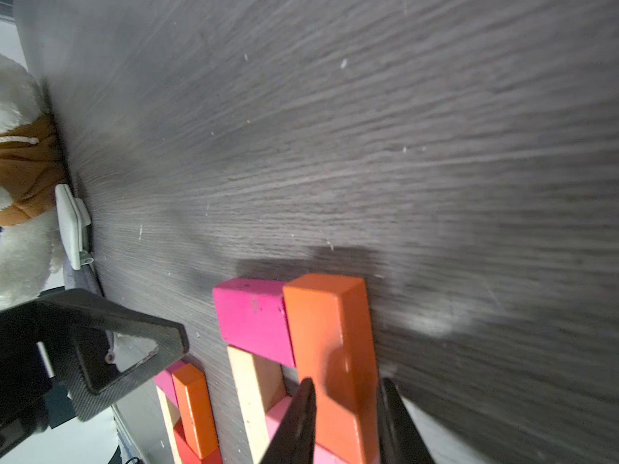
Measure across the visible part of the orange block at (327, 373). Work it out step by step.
Real size ≈ 3.0 cm
Opposite edges: (299, 378), (376, 366)
Size in pixels = √((376 - 299)² + (378 - 366)²) = 78 px
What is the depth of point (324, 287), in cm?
9.5
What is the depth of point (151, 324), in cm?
14.2
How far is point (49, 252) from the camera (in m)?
0.419
